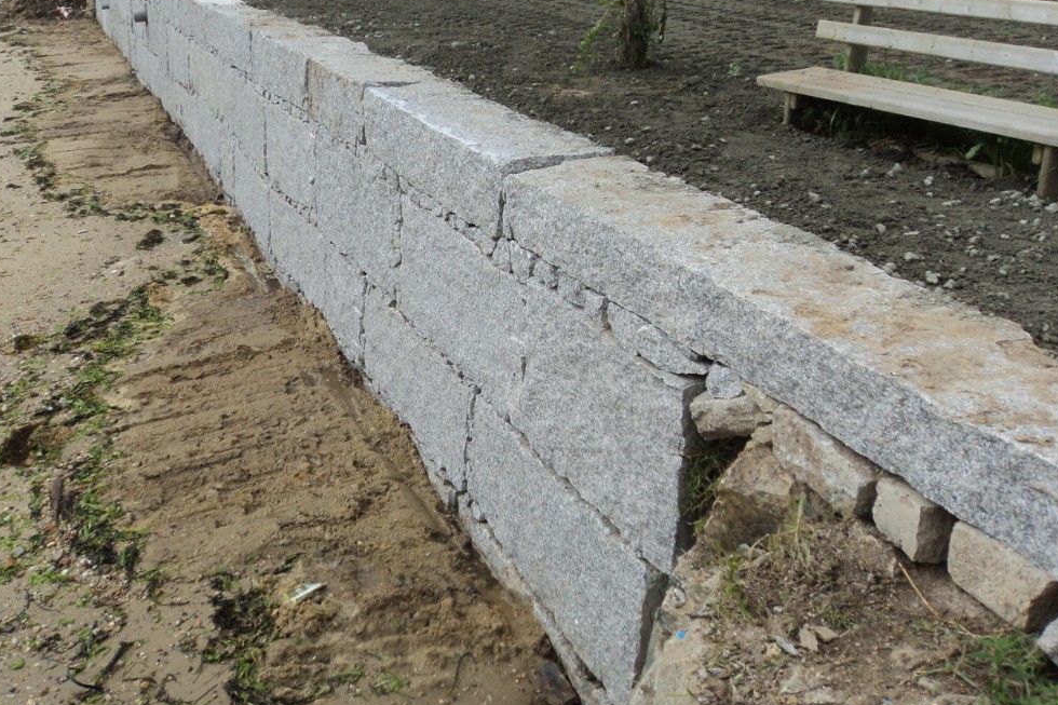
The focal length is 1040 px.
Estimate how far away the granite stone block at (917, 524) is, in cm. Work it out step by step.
Endpoints: (875, 497), (947, 549)
Physical size ~ 17.7 cm
Size in the image = sqrt((947 - 875)**2 + (549 - 497)**2) = 89 px
Depth = focal length * physical size / size in the image = 1040 * 17.7 / 89 = 206.8 cm
